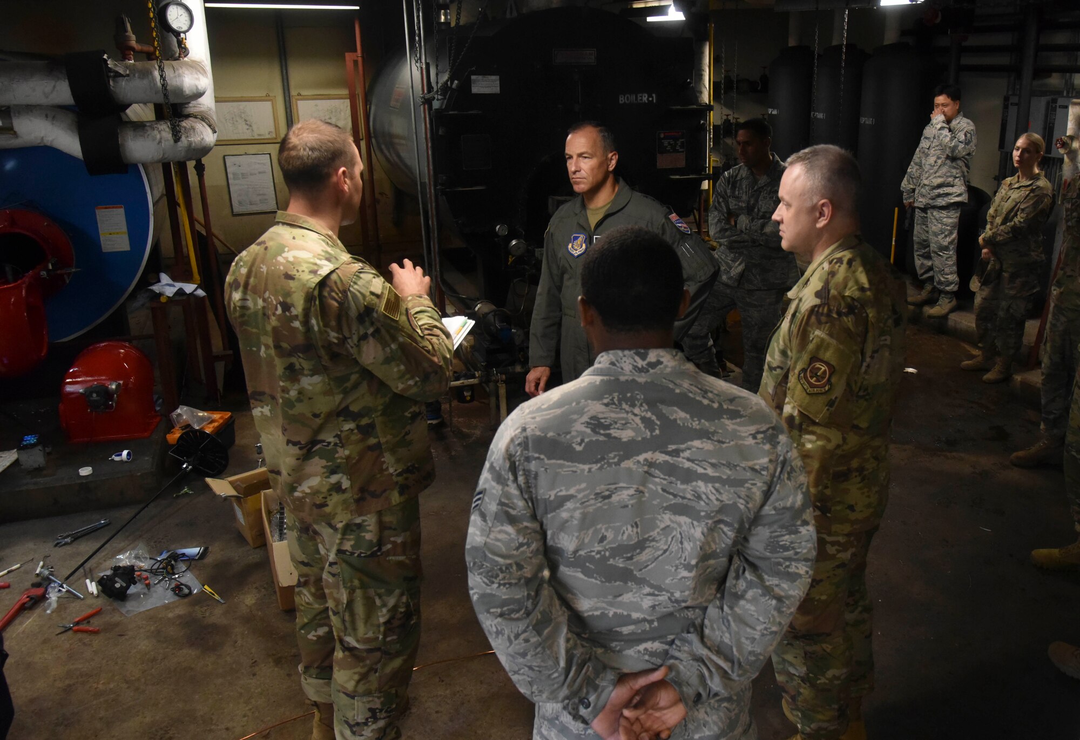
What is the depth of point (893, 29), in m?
7.891
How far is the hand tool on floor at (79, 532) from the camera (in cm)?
386.1
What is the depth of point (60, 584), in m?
3.512
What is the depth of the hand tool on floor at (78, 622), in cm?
317.6
